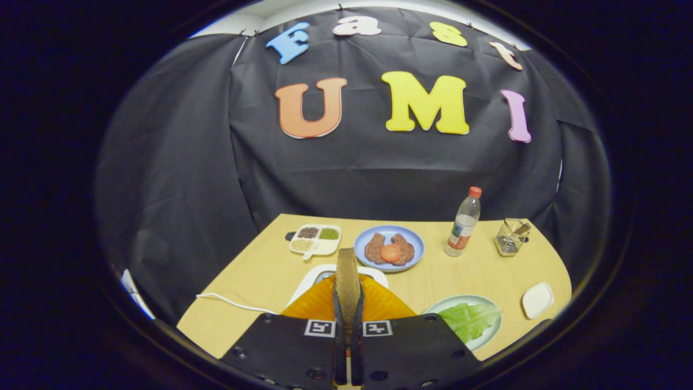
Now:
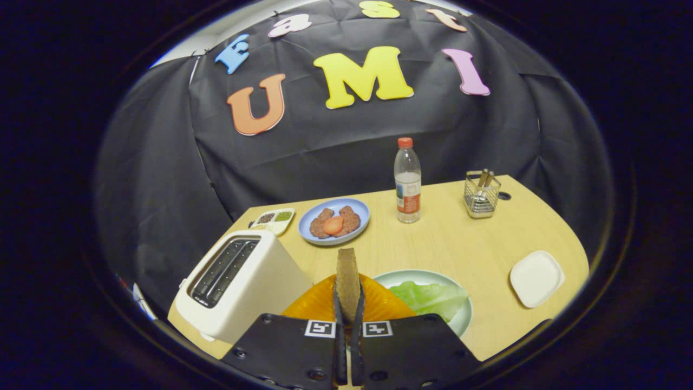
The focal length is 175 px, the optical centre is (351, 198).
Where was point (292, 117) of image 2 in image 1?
[347, 129]
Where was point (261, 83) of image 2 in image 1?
[318, 83]
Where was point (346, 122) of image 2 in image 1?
[401, 147]
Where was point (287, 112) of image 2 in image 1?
[343, 123]
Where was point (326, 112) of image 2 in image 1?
[384, 133]
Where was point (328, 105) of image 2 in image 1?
[388, 126]
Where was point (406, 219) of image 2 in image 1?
[451, 252]
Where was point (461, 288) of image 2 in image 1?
[496, 307]
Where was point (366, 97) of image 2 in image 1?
[426, 126]
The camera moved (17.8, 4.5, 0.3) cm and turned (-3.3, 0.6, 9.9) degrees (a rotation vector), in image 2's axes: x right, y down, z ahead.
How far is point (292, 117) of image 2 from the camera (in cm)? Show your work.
In image 1: (347, 129)
Lens distortion: too large to triangulate
Depth by eye ≈ 64.4 cm
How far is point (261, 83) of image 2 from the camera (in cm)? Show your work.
In image 1: (318, 83)
Lens distortion: too large to triangulate
Depth by eye ≈ 55.1 cm
